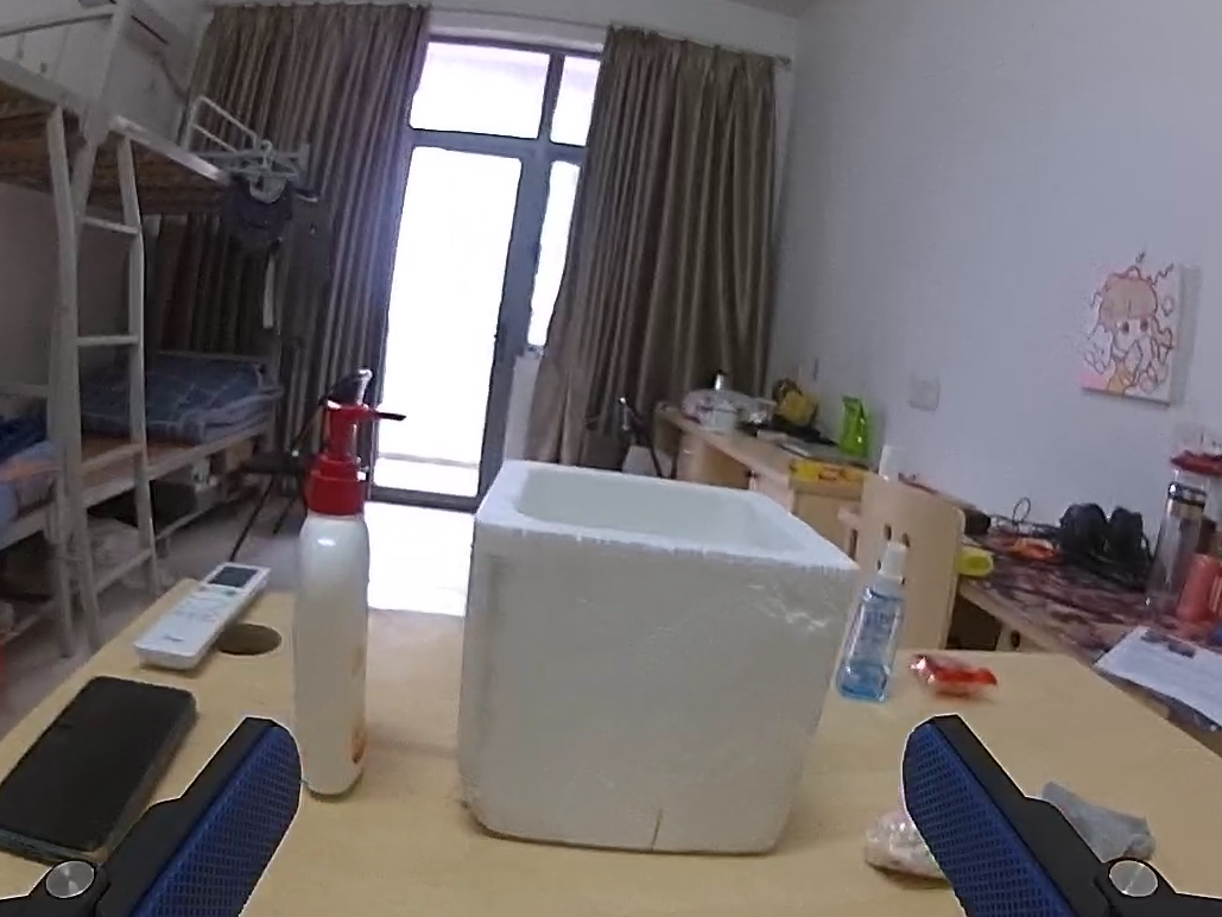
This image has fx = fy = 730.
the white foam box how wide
about 6.6 inches

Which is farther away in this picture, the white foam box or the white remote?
the white remote

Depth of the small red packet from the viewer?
about 22.6 inches

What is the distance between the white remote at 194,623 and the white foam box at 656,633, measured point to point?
about 13.6 inches

